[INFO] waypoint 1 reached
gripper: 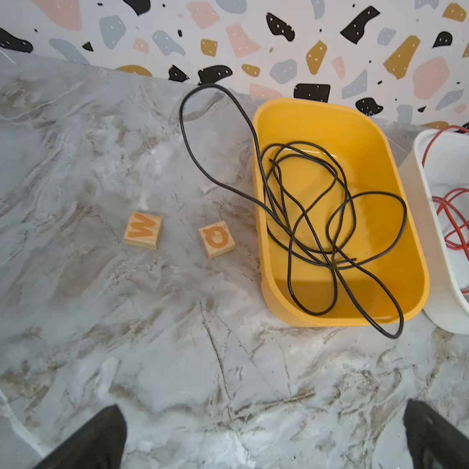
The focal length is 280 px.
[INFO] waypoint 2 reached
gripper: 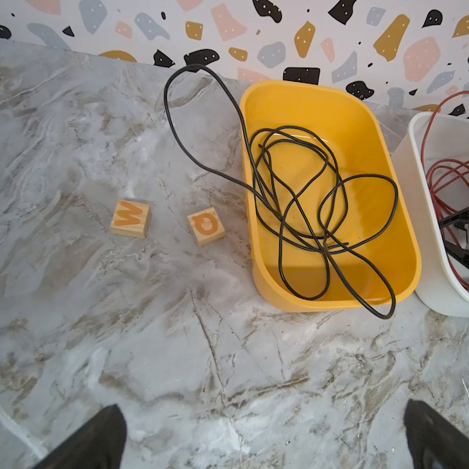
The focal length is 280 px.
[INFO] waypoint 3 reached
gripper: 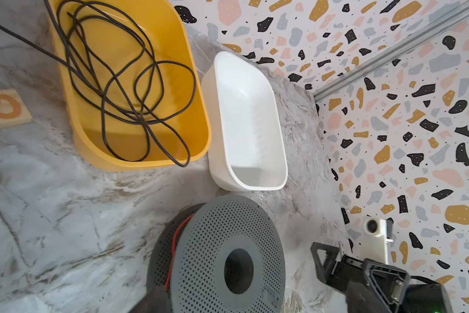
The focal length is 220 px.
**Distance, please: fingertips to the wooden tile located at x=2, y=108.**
0.295m.

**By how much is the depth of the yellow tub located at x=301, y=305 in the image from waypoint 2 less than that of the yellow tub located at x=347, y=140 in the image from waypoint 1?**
0.139m.

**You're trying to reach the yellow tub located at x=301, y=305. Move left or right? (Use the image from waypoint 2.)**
Right.

